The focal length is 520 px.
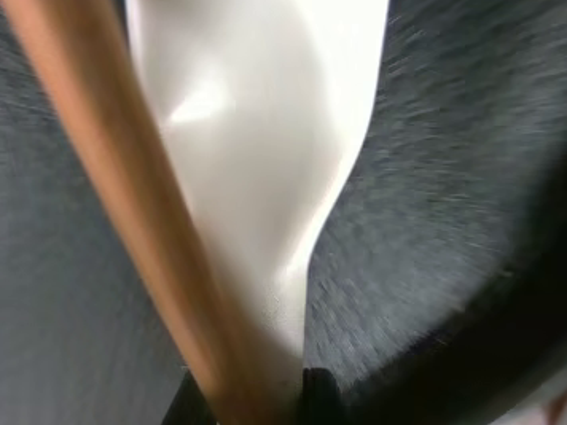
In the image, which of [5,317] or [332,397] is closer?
[332,397]

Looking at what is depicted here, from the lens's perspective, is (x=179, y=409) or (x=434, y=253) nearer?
(x=179, y=409)

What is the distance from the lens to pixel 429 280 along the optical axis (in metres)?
0.129

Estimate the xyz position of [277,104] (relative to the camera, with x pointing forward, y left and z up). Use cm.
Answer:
(9.5, 0.1, 2.0)

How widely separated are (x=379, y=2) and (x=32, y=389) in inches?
5.26

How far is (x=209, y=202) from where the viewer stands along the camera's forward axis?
0.339 feet

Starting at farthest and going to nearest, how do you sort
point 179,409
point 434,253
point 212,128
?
point 434,253 > point 212,128 > point 179,409

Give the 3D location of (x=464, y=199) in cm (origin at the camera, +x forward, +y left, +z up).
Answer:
(11.6, -4.0, 0.3)

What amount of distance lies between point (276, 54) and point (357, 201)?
39 mm

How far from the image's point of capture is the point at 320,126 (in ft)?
0.326

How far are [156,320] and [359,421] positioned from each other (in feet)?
0.223

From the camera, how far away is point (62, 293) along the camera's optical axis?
123 mm

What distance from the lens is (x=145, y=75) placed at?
0.294 ft

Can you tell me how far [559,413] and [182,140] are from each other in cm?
14.1

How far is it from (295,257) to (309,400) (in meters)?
0.043

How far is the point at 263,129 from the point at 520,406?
0.091 m

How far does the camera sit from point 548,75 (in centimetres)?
10.1

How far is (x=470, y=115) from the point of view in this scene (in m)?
0.104

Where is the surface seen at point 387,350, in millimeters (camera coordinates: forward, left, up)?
(142, -28, -38)

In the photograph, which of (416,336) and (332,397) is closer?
(332,397)

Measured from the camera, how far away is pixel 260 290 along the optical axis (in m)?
0.115

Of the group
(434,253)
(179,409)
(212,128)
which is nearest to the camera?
(179,409)

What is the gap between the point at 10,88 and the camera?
9.4cm
